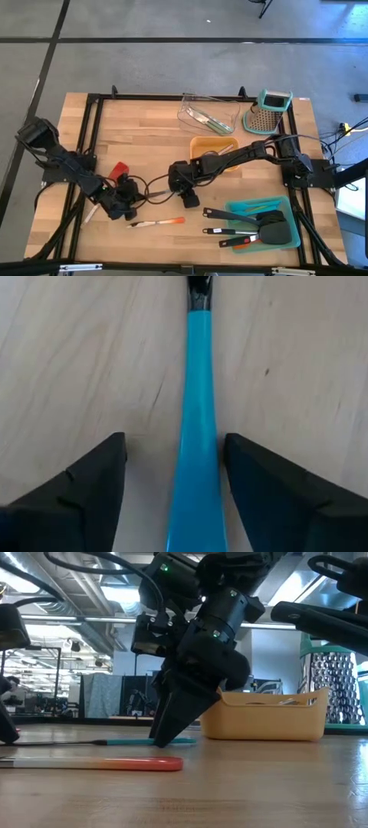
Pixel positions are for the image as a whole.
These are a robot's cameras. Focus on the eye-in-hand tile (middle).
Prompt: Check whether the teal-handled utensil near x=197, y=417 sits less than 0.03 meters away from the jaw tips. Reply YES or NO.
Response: YES

